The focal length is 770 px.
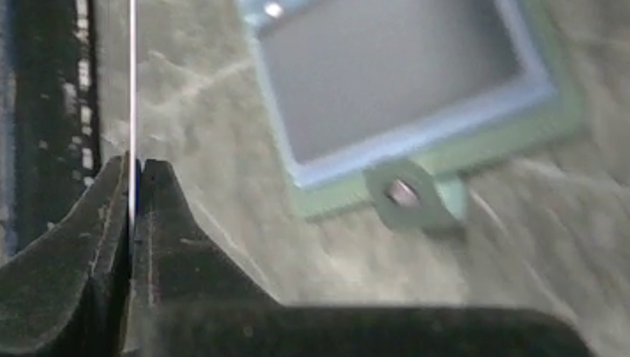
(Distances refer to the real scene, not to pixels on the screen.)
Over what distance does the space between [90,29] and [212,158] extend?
9.9 cm

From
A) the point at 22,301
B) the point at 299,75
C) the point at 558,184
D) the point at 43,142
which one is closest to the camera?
the point at 22,301

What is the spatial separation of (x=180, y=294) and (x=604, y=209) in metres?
0.182

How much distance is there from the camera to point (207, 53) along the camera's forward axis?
315 mm

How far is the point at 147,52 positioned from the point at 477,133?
6.09 inches

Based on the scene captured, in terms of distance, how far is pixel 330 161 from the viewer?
27.5cm

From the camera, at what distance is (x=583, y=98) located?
24.1cm

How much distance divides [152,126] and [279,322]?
30.6cm

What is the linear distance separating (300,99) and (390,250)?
60 mm

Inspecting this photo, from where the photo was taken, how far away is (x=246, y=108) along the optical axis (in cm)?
30.5

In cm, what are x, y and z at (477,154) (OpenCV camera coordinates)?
(4.9, -0.8, 25.2)

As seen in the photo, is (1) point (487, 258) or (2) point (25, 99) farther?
(2) point (25, 99)

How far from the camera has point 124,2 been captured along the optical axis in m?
0.341

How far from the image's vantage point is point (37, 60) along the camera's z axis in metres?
0.374

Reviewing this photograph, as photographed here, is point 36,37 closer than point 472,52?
No

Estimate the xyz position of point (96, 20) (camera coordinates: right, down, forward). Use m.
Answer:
(-0.105, -0.075, 0.351)

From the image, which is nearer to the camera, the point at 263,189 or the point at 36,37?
the point at 263,189

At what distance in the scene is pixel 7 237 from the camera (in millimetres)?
379

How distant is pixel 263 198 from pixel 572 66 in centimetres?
11.9

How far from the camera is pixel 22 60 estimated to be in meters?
0.379

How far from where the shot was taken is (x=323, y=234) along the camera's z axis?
28.7 centimetres

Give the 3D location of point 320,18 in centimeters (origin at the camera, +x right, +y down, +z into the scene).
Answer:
(0.1, -5.7, 27.5)

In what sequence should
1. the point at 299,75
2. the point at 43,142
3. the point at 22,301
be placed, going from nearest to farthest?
the point at 22,301 → the point at 299,75 → the point at 43,142
